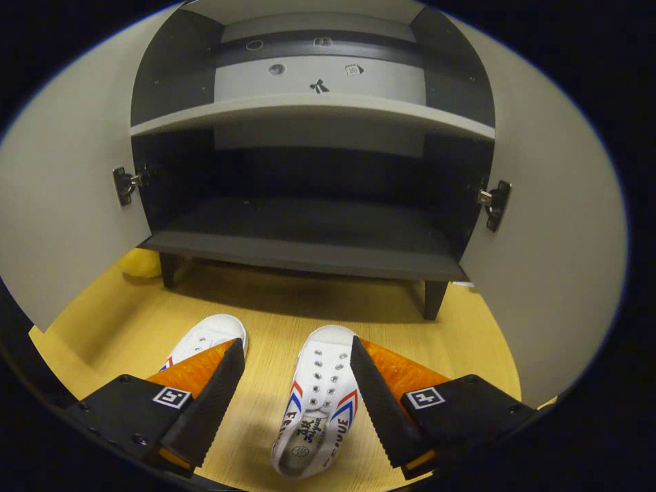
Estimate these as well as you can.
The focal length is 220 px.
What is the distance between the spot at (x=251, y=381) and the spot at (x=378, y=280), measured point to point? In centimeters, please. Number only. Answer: 29.0
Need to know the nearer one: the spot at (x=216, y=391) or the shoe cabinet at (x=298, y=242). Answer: spot at (x=216, y=391)
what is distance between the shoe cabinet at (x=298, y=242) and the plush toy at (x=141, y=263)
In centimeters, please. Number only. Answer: 30.3
